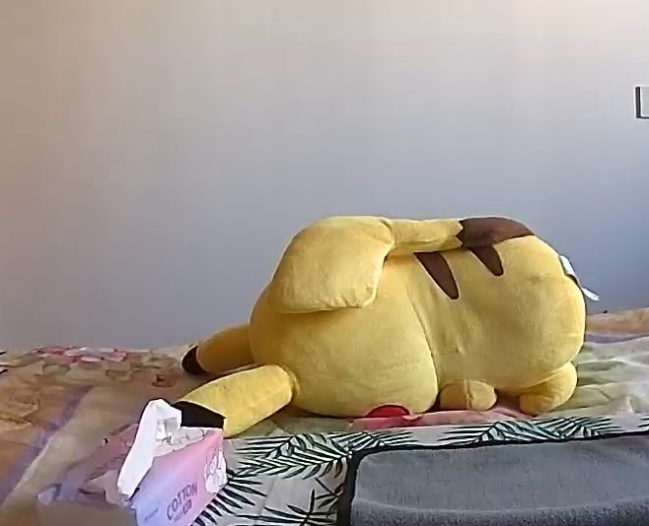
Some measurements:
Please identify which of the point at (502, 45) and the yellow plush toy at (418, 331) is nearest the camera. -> the yellow plush toy at (418, 331)
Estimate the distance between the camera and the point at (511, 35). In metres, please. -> 1.69 meters
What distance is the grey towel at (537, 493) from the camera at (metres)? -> 0.50 meters
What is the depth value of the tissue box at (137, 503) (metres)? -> 0.44 meters
